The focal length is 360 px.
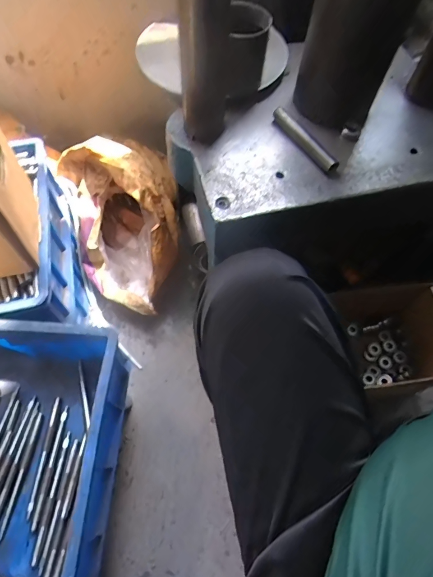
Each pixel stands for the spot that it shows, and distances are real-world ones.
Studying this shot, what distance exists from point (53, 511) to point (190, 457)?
0.28 m

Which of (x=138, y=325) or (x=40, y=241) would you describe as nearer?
(x=40, y=241)

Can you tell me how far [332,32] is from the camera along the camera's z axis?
1.622 ft

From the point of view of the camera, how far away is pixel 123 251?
3.040 feet

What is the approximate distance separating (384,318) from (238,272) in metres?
0.58

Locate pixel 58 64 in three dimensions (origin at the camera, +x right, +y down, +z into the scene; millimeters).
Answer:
(-414, -588, 944)

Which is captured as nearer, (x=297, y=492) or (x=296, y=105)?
(x=297, y=492)

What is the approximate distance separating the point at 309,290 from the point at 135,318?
570mm

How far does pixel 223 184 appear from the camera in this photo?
1.711 ft

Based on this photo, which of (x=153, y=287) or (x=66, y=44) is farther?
(x=66, y=44)

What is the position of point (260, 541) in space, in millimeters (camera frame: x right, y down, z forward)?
(44, 252, 358)

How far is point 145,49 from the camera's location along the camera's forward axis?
616mm

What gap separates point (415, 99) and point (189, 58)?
0.39 m

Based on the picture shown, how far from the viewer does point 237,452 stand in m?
0.39

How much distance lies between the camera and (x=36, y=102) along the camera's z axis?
3.332ft

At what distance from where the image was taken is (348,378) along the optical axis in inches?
16.11

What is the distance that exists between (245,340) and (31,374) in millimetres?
487

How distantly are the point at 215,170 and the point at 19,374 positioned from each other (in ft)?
1.69

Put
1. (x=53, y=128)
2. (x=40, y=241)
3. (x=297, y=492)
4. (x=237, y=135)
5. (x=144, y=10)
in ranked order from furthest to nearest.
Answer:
(x=53, y=128) → (x=144, y=10) → (x=40, y=241) → (x=237, y=135) → (x=297, y=492)

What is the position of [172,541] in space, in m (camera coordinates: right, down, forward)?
(-0.083, 0.481, 0.684)

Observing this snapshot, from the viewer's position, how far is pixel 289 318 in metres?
0.37

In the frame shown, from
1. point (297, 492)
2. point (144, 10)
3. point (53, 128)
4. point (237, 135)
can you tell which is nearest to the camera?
point (297, 492)

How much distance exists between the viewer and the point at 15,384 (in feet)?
2.17
